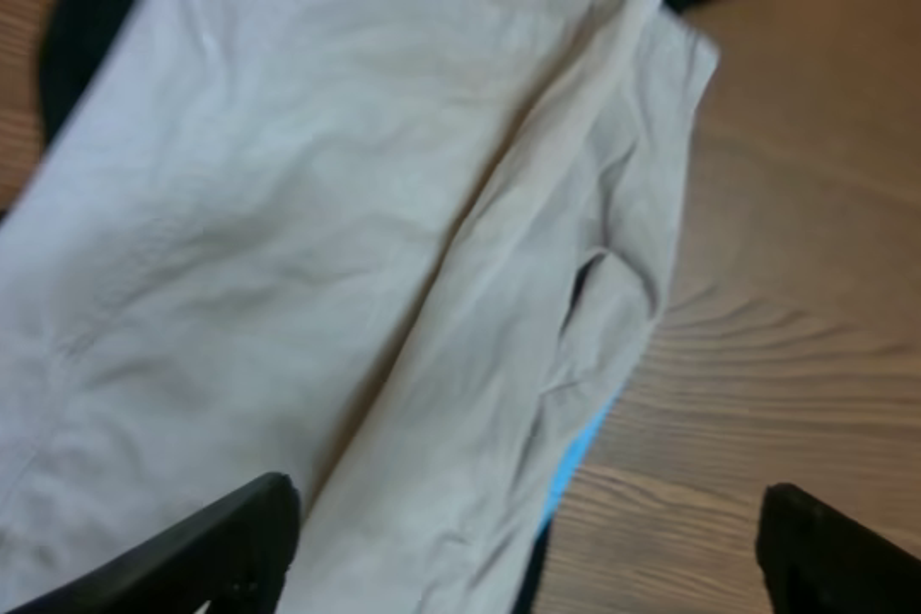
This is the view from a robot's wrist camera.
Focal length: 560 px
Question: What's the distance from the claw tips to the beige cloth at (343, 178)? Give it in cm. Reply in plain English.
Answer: The beige cloth at (343, 178) is located 19.5 centimetres from the end effector's fingertips.

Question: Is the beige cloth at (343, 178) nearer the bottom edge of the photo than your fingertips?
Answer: No.

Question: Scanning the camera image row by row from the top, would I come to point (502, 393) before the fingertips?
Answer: Yes.

